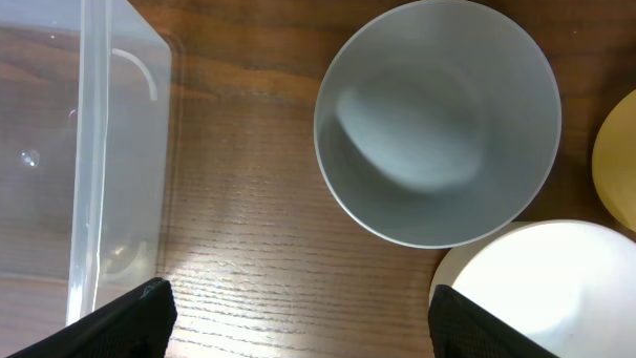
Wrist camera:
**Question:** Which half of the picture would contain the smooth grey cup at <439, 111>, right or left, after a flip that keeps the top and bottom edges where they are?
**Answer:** left

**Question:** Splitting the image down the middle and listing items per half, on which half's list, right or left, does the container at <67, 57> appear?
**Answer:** left

